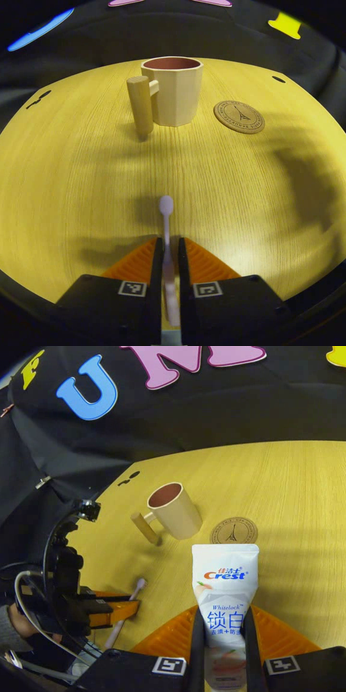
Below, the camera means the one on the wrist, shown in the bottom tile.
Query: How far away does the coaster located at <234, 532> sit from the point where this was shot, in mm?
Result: About 337 mm from the camera.
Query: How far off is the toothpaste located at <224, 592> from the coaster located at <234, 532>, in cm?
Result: About 22.8 cm.
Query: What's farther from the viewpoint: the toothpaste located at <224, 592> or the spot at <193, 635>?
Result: The toothpaste located at <224, 592>.
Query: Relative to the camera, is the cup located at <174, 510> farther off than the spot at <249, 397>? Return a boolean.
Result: false
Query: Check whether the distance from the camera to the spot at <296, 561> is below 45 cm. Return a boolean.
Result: true
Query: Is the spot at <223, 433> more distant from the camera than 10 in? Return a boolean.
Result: true
